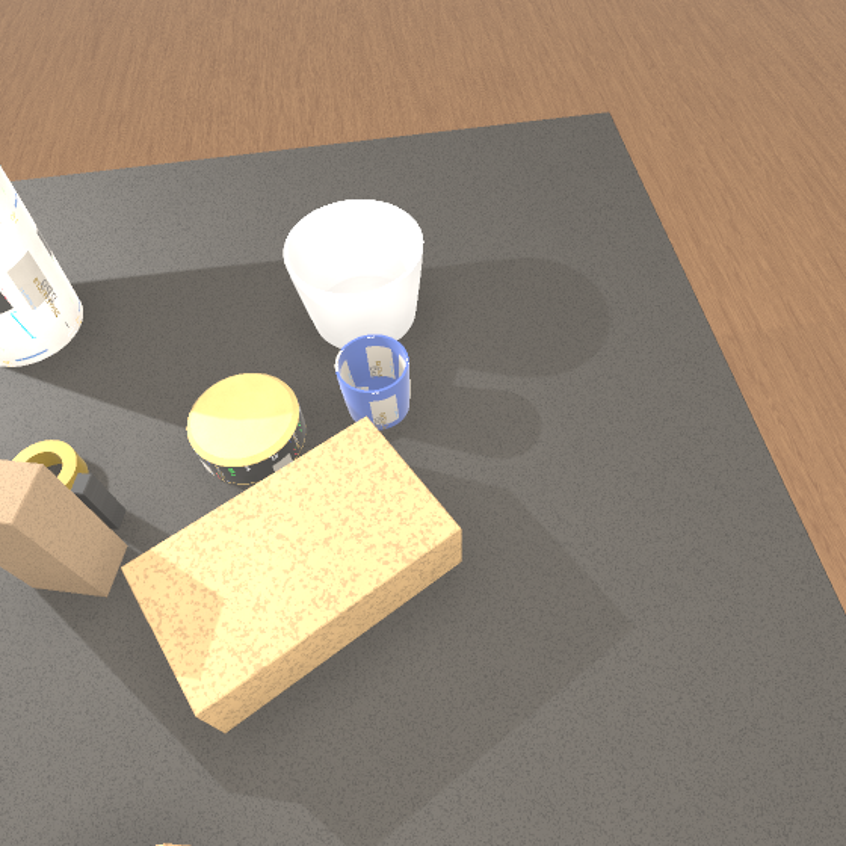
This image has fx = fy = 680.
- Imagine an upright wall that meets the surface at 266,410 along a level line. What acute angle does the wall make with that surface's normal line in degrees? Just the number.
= 0
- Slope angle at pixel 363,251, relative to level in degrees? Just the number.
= 82
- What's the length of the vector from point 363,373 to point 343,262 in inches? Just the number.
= 4.9
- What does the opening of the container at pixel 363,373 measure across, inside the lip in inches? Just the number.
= 2.0
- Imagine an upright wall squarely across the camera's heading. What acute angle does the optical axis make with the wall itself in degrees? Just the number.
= 33
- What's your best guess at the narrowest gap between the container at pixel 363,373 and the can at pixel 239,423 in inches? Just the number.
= 1.3
